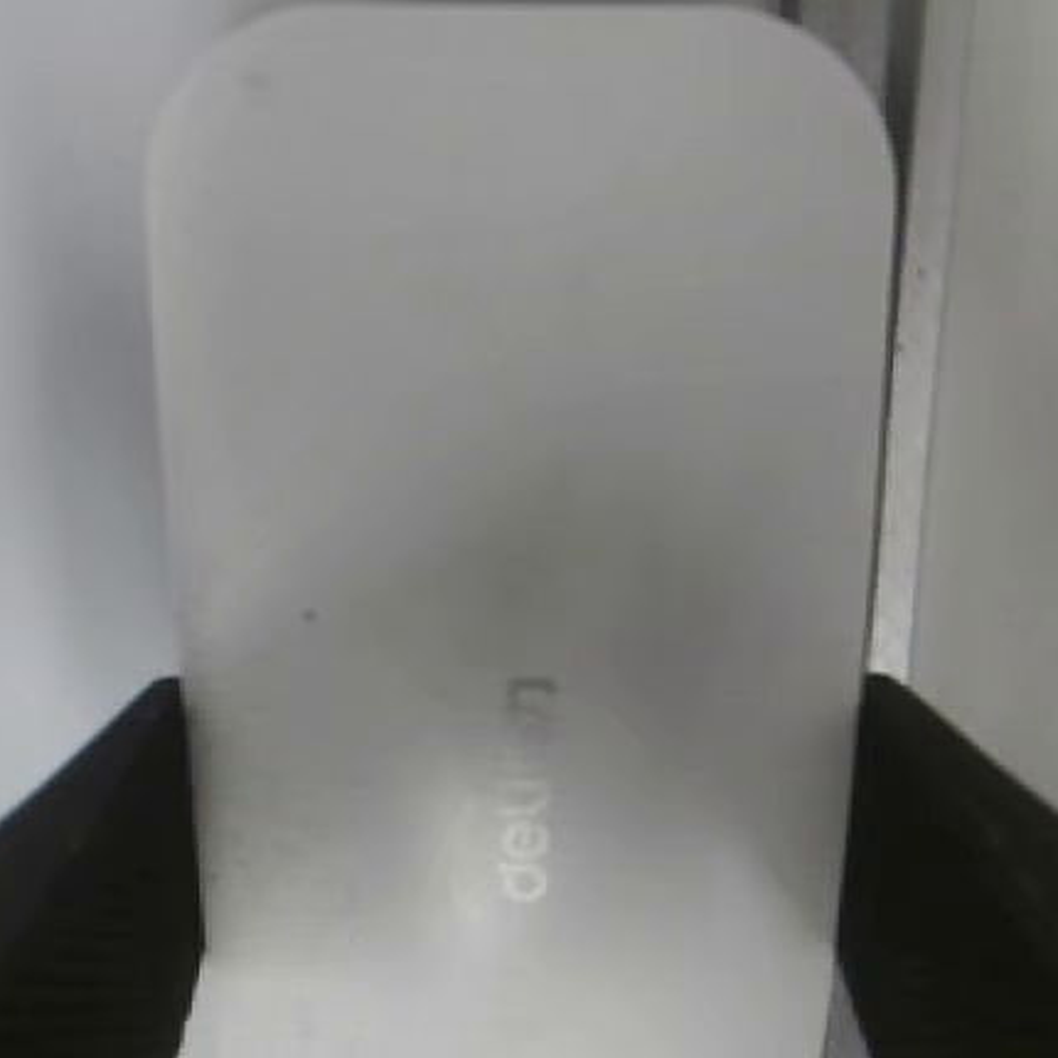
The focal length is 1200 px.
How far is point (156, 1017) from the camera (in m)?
0.099
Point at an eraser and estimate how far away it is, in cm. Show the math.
Location: (515, 451)
Opposite edges: (178, 572), (867, 572)
Size in the image = 867 - 178 = 689 px
Real size: about 5.9 cm
Depth = focal length * real size / size in the image = 1200 * 5.9 / 689 = 10.3 cm
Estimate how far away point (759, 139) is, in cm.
9.6
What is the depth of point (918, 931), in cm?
9.5
